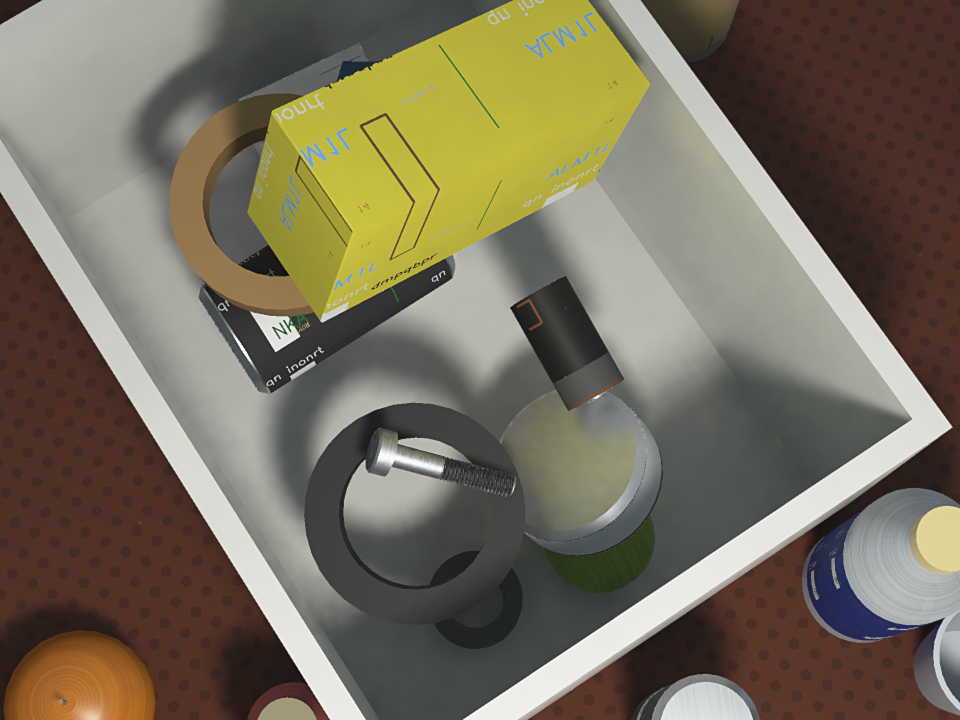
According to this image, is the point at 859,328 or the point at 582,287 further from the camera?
the point at 582,287

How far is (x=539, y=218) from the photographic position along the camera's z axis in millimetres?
1040

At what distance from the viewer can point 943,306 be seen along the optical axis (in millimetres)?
1032

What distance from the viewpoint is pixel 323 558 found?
0.886m

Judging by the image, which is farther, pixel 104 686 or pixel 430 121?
pixel 104 686

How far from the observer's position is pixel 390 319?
1025 mm

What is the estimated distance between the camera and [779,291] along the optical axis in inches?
33.76

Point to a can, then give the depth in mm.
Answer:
(583, 472), 905 mm

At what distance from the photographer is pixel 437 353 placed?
1021 millimetres

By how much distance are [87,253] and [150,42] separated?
0.563 ft

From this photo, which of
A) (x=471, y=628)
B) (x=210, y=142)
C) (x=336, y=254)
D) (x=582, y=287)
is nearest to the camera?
(x=336, y=254)

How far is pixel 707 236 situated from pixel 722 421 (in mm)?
143

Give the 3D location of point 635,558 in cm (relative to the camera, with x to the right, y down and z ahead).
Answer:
(8.3, 10.5, 94.1)

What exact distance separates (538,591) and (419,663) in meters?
0.077

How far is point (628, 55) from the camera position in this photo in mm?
823

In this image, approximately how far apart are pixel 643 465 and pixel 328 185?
0.240 m

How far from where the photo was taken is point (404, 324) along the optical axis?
1025 mm

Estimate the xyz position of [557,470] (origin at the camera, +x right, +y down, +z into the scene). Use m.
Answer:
(0.040, 0.057, 0.912)
